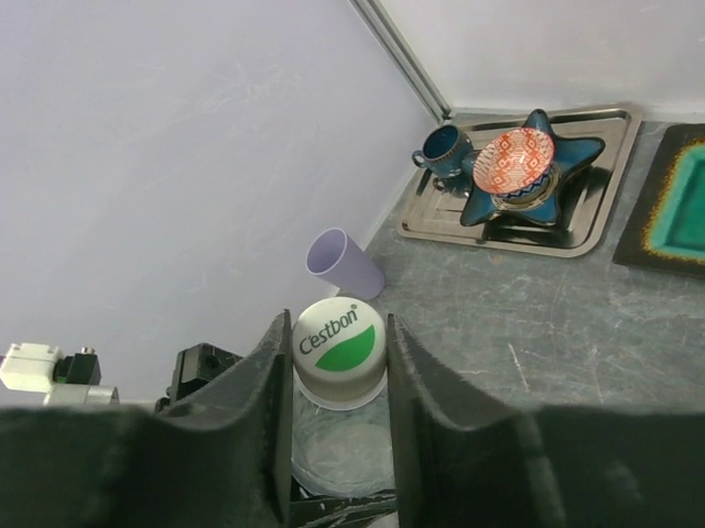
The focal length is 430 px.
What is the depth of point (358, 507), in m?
0.214
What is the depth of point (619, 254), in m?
0.506
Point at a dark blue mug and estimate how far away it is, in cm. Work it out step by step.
Location: (446, 151)
Endpoints: (434, 171), (466, 134)
Apparent size = √((466 - 434)² + (171 - 134)²) = 49 px
Physical size ≈ 8.2 cm
Distance = focal length · physical size / apparent size = 430 · 8.2 / 49 = 72.0 cm
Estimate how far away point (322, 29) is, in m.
0.728
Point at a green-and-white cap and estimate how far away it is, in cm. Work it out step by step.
Location: (338, 332)
Endpoints: (337, 297), (341, 409)
Apparent size = √((341 - 337)² + (409 - 297)²) = 112 px
Physical size ≈ 3.5 cm
Distance = focal length · physical size / apparent size = 430 · 3.5 / 112 = 13.4 cm
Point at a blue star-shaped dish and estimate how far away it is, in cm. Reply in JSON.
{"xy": [576, 153], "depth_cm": 59.6}
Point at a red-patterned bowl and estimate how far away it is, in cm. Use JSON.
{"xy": [512, 165], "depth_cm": 66.6}
